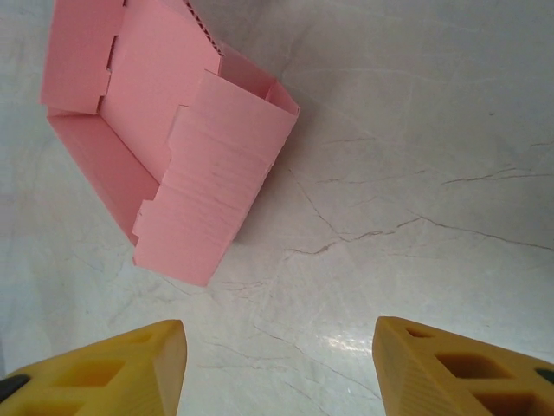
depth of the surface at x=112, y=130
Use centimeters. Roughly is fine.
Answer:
25 centimeters
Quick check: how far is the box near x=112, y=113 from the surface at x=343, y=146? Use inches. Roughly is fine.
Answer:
7 inches
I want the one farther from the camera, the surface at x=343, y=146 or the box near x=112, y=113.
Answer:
the box near x=112, y=113
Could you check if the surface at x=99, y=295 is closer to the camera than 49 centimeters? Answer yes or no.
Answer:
yes
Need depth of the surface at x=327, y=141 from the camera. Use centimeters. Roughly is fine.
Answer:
15 centimeters
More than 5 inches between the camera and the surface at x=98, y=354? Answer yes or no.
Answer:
no
